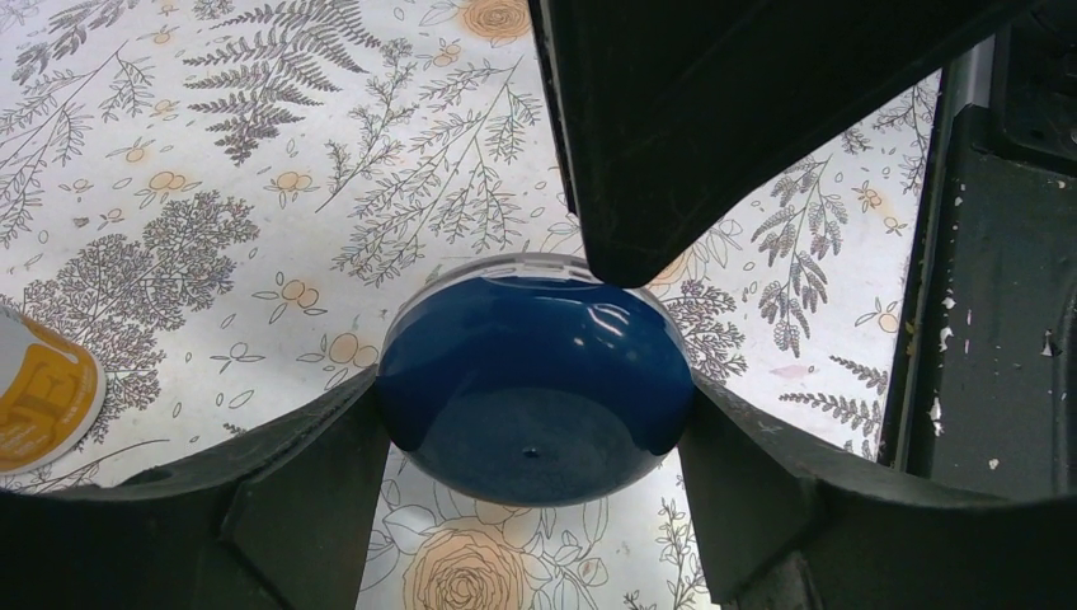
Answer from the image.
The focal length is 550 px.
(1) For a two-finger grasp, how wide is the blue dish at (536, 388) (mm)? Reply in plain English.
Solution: Something like 66 mm.
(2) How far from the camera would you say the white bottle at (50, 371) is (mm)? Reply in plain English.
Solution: It's roughly 180 mm from the lens.
